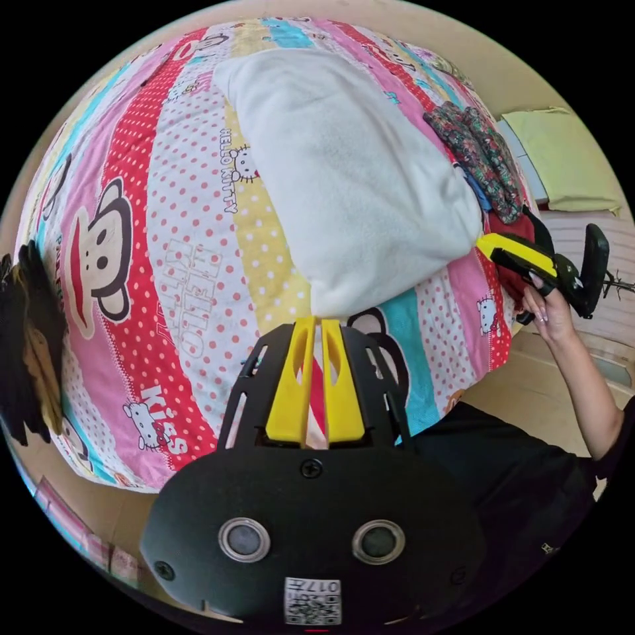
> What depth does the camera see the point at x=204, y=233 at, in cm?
16.8cm
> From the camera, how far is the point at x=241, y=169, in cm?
16.4cm
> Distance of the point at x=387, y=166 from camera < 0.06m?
no
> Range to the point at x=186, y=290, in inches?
6.9in
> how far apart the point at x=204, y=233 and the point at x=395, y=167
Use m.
0.206m
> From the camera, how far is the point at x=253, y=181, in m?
0.172m
